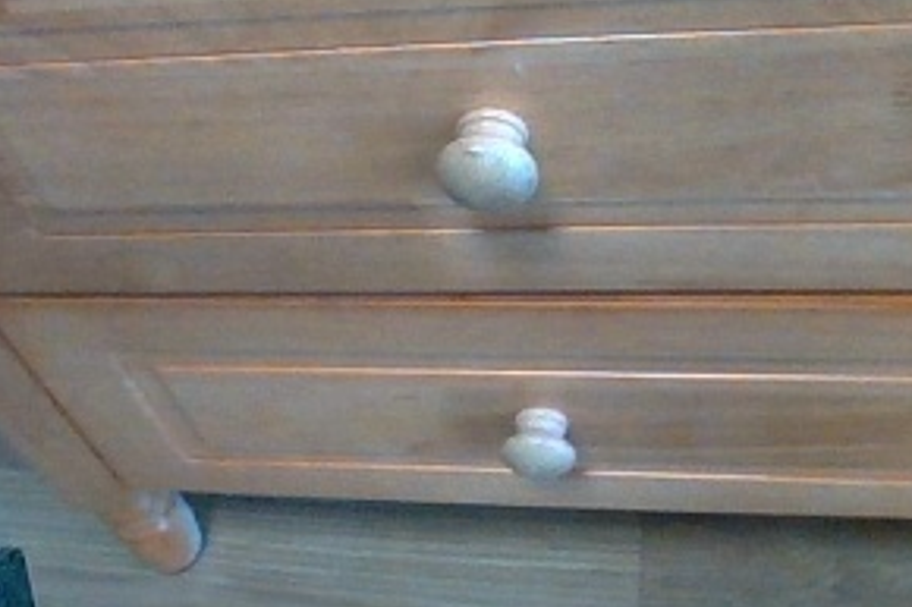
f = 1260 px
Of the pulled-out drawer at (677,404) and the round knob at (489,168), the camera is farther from the pulled-out drawer.
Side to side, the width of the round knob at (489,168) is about 2.3cm.
